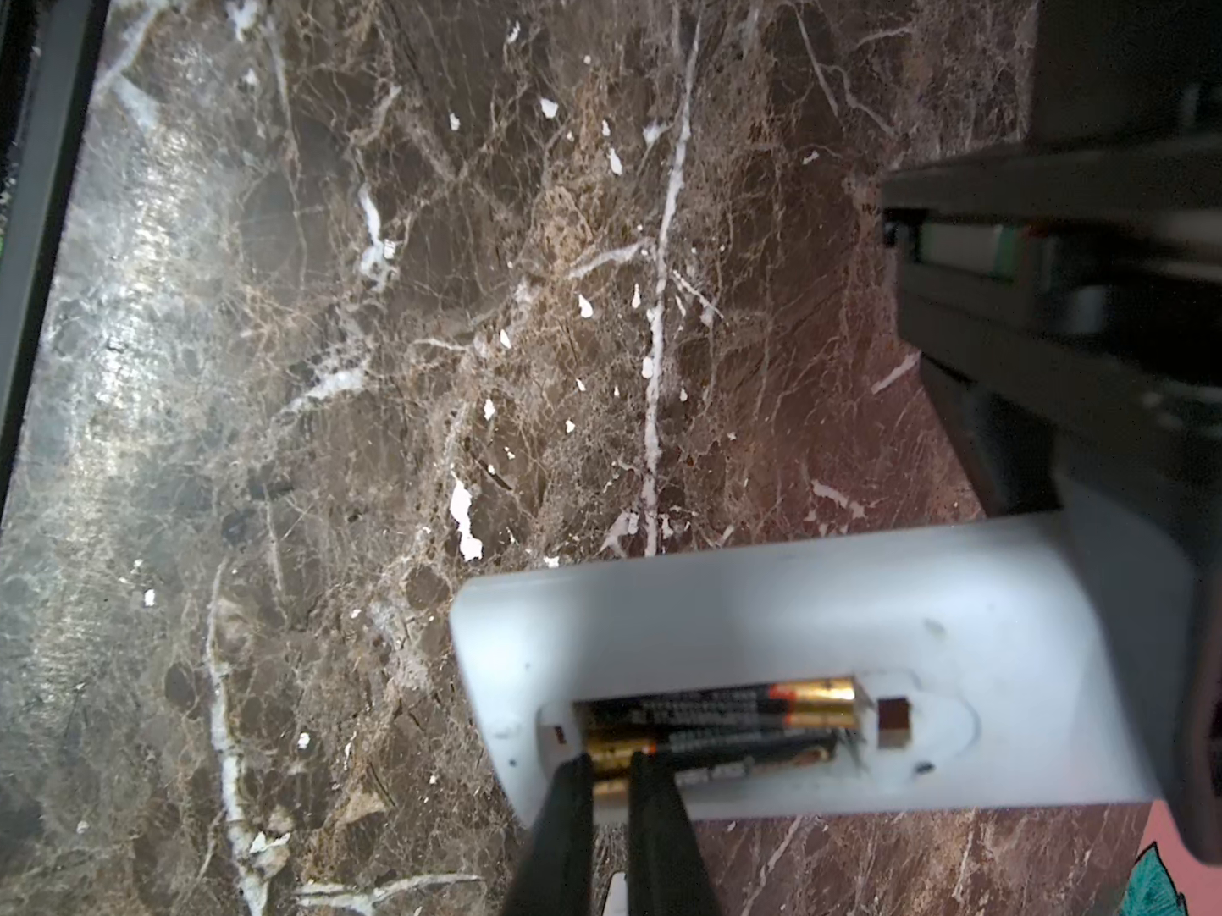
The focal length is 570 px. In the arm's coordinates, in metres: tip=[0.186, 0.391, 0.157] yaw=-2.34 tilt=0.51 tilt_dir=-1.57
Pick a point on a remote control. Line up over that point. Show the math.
Remote control: pixel (769, 609)
Spot straight below the gripper: (464, 556)
Offset right in the picture ≈ 0.022 m
Offset up in the picture ≈ 0.030 m (as if seen from straight overhead; perspective puts the point's pixel below the landing spot)
Picture right, in the arm's axes = (cos(yaw), sin(yaw)) = (cos(-2.34), sin(-2.34)) = (-0.696, -0.718)
Picture up, in the arm's axes = (-sin(yaw), cos(yaw)) = (0.718, -0.696)
Move = offset right × picture right + offset up × picture up = 0.022 × (-0.696, -0.718) + 0.030 × (0.718, -0.696) = (0.006, -0.037) m
New position = tip + move = (0.186, 0.391) + (0.006, -0.037) = (0.192, 0.354) m
Length of the move = √(0.006² + (-0.037)²) = 0.037 m
Lined up already (within 0.02 m)? 0.037 ≥ 0.02, so no
